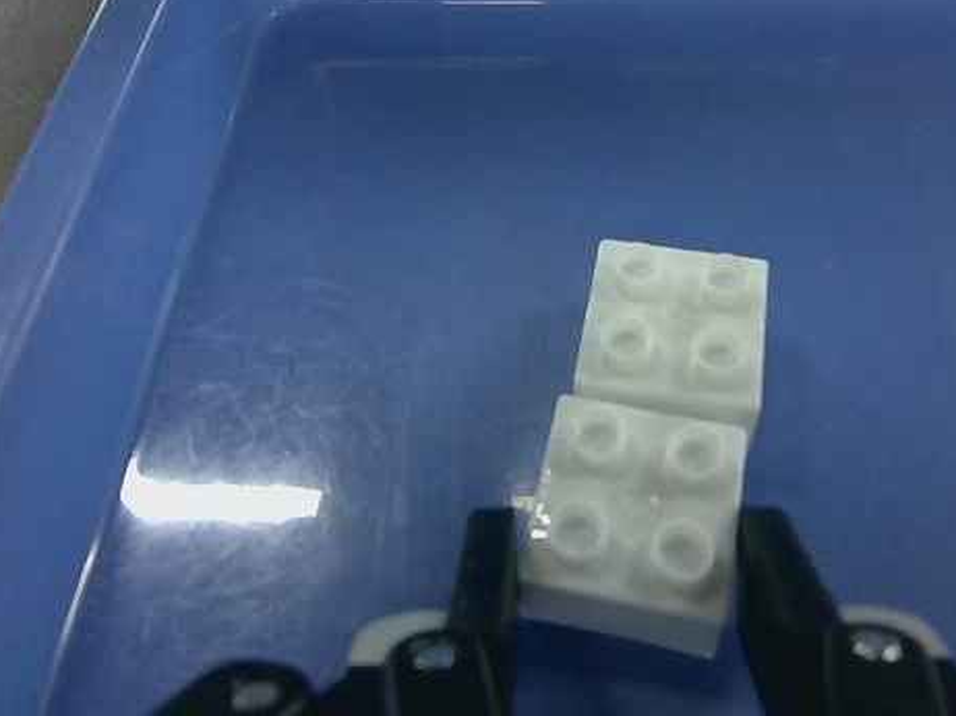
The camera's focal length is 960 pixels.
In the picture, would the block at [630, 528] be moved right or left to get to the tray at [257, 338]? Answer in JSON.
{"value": "left"}

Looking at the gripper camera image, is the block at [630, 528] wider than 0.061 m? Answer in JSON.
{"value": false}

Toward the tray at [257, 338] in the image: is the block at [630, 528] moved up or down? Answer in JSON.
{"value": "up"}

